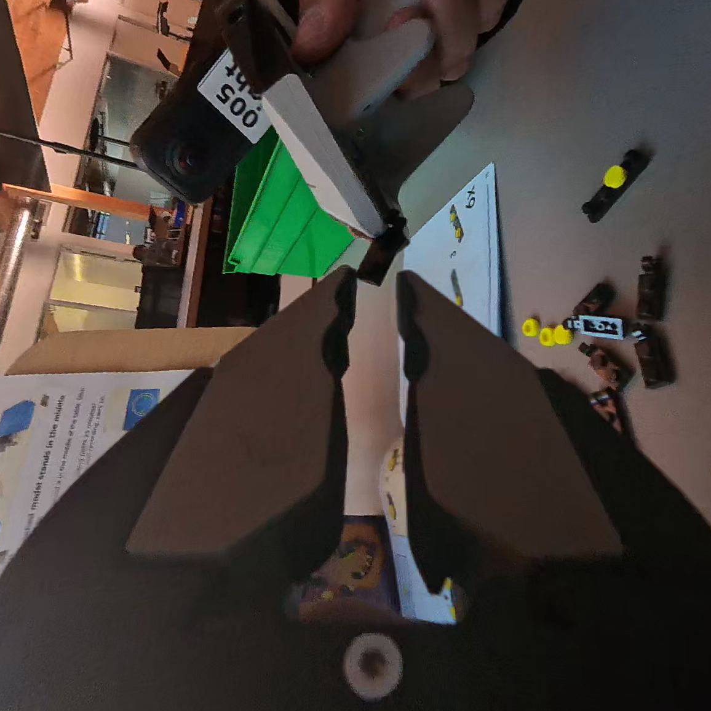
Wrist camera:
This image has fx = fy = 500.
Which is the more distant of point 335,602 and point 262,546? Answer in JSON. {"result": "point 335,602"}
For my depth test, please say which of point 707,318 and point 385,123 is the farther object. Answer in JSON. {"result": "point 385,123"}
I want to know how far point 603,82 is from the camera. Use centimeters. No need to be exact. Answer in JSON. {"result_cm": 19}
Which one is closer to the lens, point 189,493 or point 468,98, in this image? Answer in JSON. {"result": "point 189,493"}
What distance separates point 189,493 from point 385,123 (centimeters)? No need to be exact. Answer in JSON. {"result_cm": 16}
